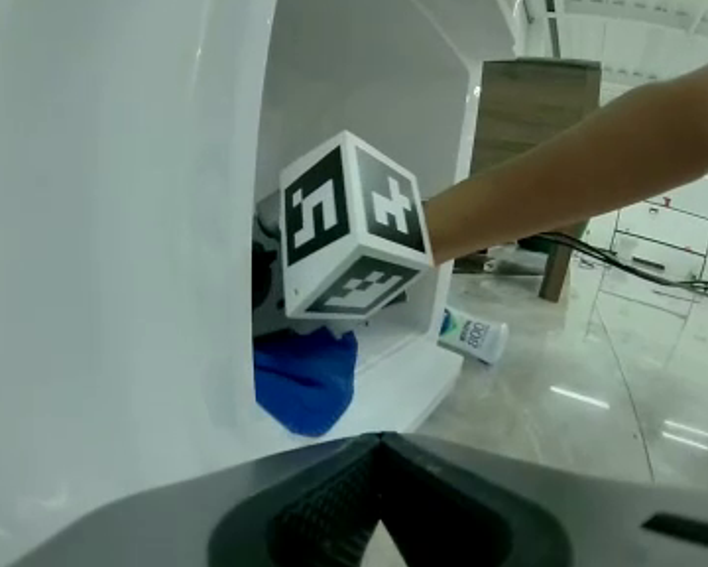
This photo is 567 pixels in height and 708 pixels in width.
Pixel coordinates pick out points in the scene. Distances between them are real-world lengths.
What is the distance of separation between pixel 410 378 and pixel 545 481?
0.751 feet

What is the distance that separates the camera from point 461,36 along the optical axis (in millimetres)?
219

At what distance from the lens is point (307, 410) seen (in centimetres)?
20.5

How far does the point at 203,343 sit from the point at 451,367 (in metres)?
0.274

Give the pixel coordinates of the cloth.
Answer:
(305, 378)

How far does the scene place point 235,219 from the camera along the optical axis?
11.4 centimetres

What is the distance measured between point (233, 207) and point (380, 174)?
0.266ft

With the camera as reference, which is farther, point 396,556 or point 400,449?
point 396,556

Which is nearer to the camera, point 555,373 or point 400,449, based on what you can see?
point 400,449

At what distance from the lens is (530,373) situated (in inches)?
16.17

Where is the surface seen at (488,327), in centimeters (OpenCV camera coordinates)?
(20.5, 6.7, 42.3)

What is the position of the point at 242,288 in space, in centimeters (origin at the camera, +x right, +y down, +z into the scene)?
(-4.8, 0.2, 12.6)

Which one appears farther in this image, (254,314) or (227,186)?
(254,314)

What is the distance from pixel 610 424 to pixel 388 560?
1.111 feet

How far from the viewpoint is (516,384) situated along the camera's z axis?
0.378 m

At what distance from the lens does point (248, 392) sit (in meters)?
0.144

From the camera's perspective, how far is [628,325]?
0.653m

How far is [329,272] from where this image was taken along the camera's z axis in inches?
5.64
